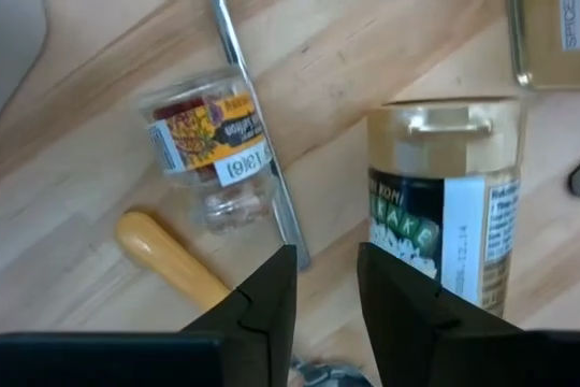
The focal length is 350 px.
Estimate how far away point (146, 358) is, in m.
0.036
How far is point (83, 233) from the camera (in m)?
0.158
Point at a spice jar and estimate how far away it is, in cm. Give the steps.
Position in the image: (205, 132)
Edge pixels: (163, 171), (263, 135)
Span in pixels = sqrt((263 - 163)^2 + (171 - 135)^2) = 106 px
Actual span: about 3.7 cm
Depth = focal length * actual span / span in pixels = 350 * 3.7 / 106 = 12.2 cm
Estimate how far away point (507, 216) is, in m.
0.125
